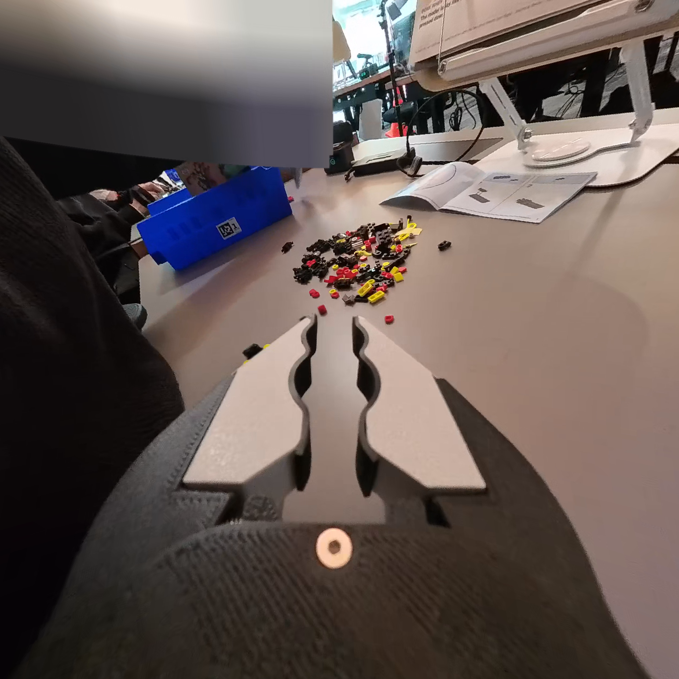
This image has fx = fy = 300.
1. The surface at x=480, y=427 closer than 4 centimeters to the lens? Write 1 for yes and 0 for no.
0
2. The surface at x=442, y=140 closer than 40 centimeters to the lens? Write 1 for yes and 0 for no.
0
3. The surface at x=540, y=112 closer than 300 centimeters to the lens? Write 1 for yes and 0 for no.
1
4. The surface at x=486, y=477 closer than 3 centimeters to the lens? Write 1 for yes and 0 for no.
0
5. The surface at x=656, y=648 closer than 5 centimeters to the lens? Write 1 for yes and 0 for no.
0
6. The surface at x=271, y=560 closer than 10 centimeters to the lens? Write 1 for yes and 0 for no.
1
